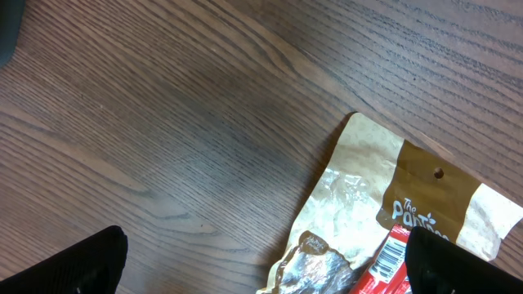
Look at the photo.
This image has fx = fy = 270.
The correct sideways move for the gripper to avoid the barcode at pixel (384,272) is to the left.
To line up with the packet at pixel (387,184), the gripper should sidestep right.
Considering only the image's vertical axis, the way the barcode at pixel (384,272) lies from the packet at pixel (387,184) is down.
